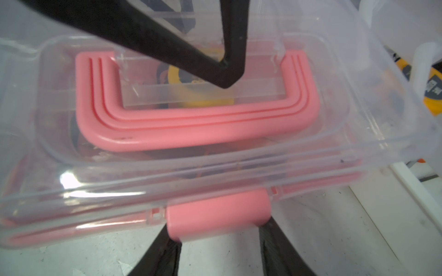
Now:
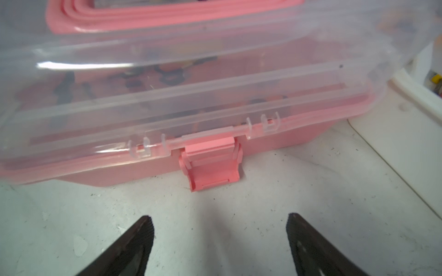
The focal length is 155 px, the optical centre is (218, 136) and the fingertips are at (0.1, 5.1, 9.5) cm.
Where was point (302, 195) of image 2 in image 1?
[290, 235]
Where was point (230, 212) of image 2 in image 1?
[225, 249]
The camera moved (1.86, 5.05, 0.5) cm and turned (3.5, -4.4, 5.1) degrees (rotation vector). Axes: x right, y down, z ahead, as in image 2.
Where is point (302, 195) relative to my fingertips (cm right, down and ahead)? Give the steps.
Match in image 1: (290, 235)
Lens distortion: small, but non-square pixels can throw off triangulation
Depth: about 15.7 cm
Right of the camera: about 8.5 cm
Down from the camera: about 5.7 cm
Offset = (right, down, depth) - fingertips = (8.5, 5.7, 15.7) - (0.1, 5.1, 9.5) = (8.4, 0.6, 6.2) cm
Would closing now pinch that exact spot? no
